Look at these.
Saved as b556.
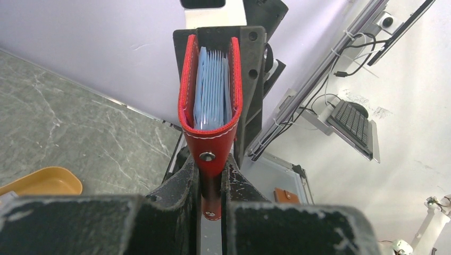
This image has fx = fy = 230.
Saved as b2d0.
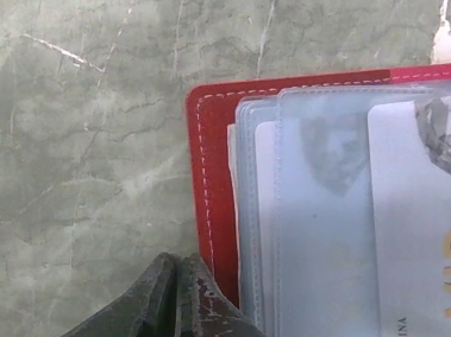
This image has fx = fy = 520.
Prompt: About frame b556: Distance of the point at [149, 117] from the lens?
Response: 82 centimeters

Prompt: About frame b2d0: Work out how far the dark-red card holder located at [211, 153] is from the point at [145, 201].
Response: 2 centimeters

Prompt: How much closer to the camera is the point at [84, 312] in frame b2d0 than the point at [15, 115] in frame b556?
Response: 43 centimeters

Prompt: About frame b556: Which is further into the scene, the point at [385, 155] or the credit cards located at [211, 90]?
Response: the point at [385, 155]

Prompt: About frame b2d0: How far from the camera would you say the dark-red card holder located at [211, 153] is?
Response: 14 centimeters

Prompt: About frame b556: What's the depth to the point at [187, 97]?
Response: 10 centimeters

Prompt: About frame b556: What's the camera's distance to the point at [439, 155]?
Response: 116 centimeters

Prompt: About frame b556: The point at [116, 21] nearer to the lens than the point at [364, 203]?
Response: yes

